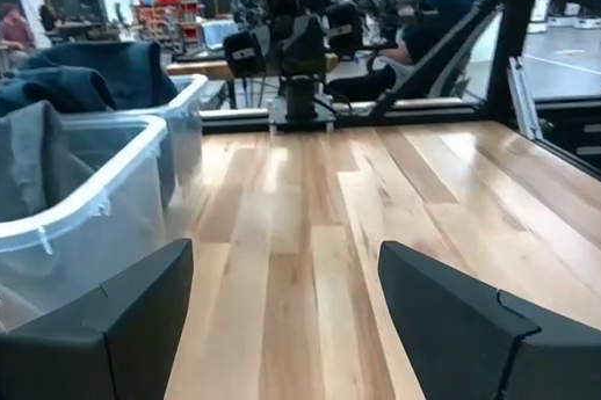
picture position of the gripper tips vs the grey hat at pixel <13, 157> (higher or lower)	lower
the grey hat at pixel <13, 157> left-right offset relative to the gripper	0.22 metres left
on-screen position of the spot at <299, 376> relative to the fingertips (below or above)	below
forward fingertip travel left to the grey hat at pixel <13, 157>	0.20 metres
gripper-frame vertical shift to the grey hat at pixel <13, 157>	0.02 metres down
